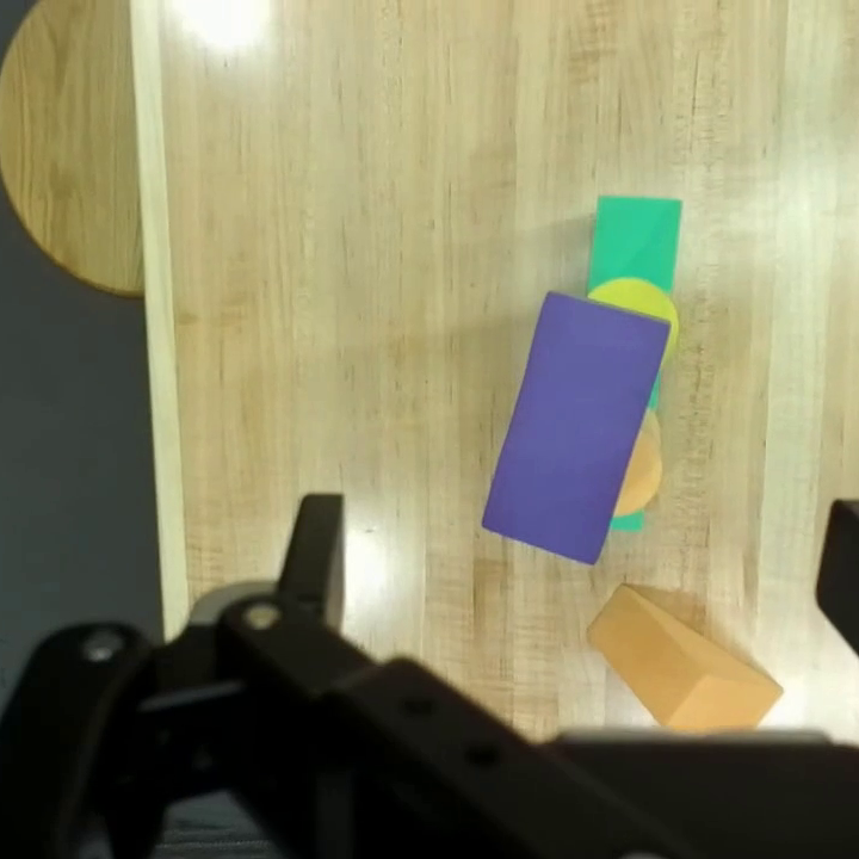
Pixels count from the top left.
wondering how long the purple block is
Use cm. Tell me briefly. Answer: Roughly 7.0 cm.
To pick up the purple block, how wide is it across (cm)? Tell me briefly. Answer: It measures about 3.4 cm.
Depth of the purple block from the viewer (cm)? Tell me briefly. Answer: Somewhere near 24.0 cm.
